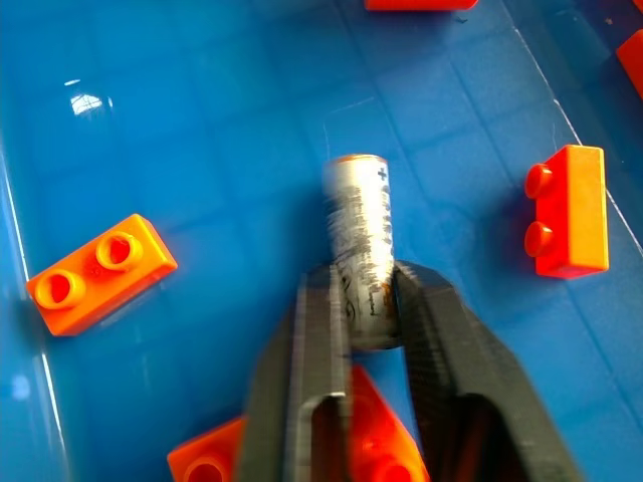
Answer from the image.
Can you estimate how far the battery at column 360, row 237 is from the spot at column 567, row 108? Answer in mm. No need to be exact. 78
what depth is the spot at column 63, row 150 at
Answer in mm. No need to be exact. 111
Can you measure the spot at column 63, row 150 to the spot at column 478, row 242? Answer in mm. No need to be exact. 118
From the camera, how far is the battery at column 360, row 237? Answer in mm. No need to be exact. 94
